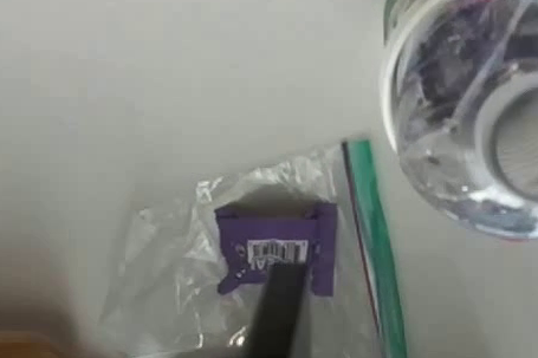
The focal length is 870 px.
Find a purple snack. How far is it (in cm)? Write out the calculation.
Location: (263, 240)
Edges: (221, 249), (334, 249)
Size in pixels = 334 - 221 = 113 px
Real size ≈ 5.7 cm
Distance from the camera = focal length · real size / size in pixels = 870 · 5.7 / 113 = 43.9 cm
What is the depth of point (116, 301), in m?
0.461
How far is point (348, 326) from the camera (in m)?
0.480
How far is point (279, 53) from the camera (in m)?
0.416
